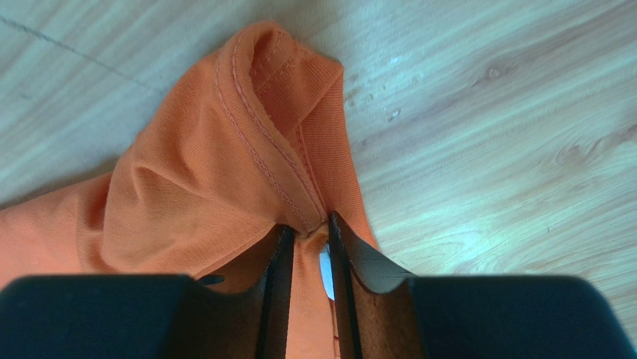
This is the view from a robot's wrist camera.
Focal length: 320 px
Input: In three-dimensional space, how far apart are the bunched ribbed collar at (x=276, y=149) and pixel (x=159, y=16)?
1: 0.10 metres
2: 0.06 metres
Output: 2
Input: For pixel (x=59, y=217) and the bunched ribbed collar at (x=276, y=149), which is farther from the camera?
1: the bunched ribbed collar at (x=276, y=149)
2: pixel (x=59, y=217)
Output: 2
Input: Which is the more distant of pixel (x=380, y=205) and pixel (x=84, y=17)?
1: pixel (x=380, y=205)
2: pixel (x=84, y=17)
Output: 1
